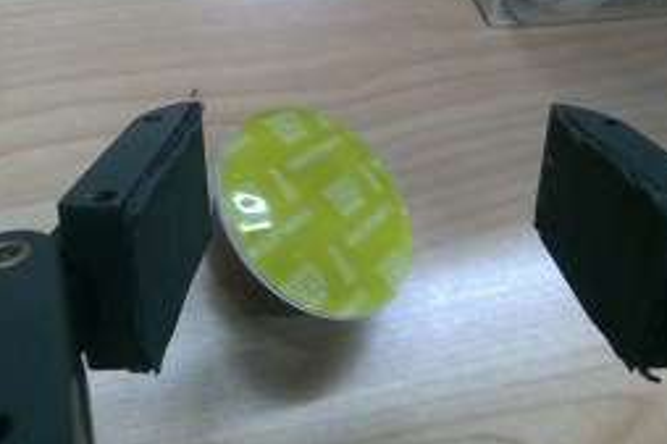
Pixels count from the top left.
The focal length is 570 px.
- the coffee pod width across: 5 centimeters
